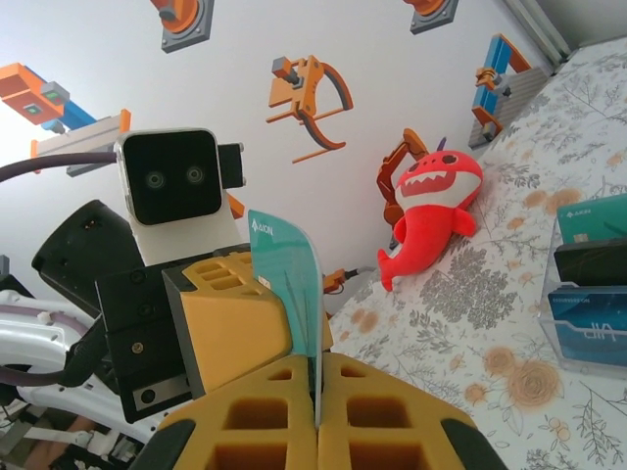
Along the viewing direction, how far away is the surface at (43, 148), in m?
Depth: 0.632 meters.
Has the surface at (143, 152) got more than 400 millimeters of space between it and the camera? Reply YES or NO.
NO
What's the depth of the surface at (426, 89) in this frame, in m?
Somewhere near 0.699 meters.
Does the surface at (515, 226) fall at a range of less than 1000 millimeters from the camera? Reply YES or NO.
YES
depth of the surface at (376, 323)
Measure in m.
0.579 meters, roughly.
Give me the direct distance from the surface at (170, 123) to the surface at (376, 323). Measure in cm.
Roughly 47.0 centimeters.
